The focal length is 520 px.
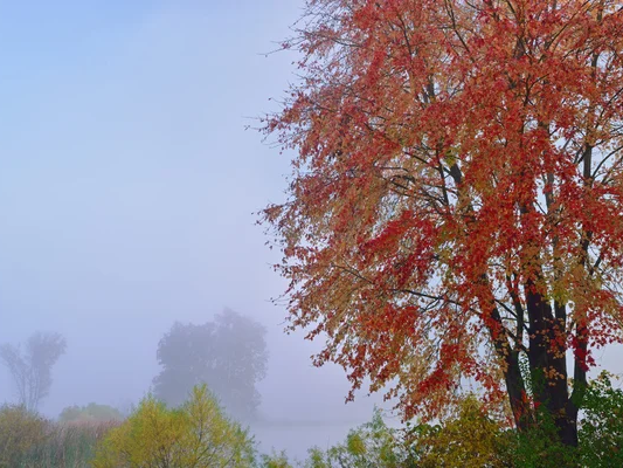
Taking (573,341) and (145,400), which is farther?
(145,400)

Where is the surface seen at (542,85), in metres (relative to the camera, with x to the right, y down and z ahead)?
(3.30, -2.11, 7.42)

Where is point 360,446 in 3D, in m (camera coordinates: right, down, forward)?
(0.83, 3.60, 8.85)

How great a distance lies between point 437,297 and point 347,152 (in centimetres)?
270

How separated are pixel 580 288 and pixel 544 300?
4.23ft

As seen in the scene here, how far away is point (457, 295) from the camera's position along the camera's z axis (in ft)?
26.4

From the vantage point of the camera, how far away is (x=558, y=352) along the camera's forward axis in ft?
25.7

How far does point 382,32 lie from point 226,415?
8.07 meters

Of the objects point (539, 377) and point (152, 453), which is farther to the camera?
point (152, 453)

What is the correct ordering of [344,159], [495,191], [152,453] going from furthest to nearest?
[152,453] → [344,159] → [495,191]

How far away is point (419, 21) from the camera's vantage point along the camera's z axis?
26.5 ft

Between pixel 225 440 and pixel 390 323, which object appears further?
pixel 225 440

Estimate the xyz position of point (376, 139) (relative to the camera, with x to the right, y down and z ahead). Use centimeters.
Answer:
(97, -139, 773)

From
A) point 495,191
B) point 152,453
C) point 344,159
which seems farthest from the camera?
point 152,453

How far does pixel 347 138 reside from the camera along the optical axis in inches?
325

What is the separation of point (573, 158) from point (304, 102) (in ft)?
15.1

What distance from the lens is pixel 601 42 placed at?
7.86 metres

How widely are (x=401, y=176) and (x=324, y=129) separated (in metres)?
1.52

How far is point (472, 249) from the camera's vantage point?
22.2 feet

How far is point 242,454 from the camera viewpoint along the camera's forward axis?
10332mm

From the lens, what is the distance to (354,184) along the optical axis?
8042 mm

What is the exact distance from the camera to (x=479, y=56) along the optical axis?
8.53 meters

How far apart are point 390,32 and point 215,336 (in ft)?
154
